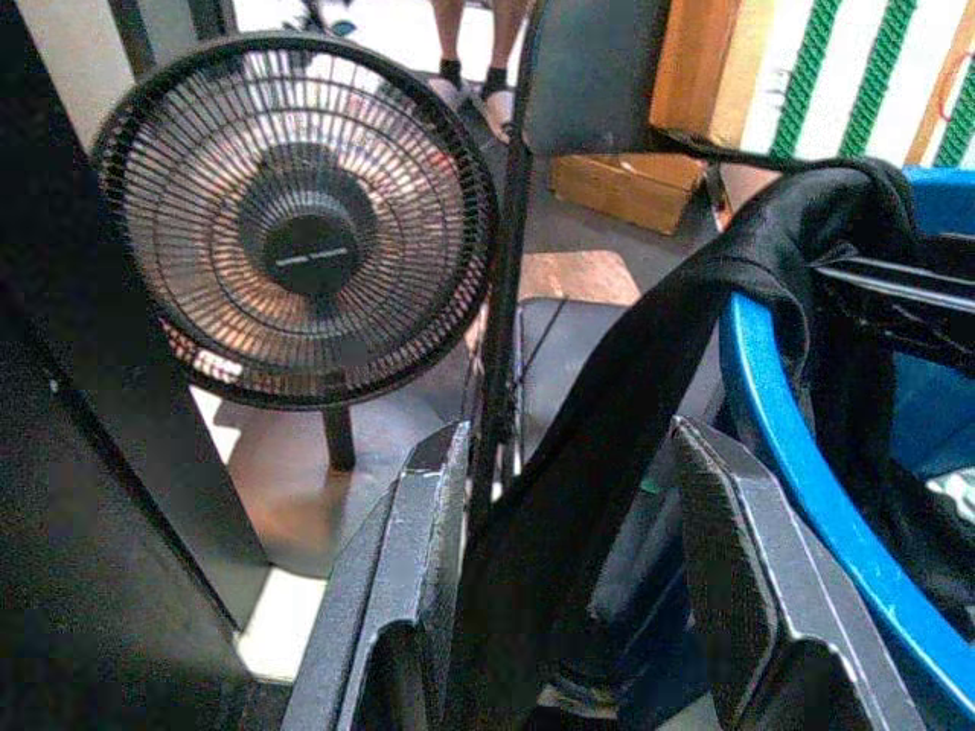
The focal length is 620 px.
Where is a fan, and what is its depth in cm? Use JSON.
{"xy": [302, 204], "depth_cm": 47.9}
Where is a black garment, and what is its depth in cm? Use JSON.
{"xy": [546, 506], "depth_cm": 33.1}
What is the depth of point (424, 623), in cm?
7.1
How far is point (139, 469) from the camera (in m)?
0.419
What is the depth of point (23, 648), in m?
0.317
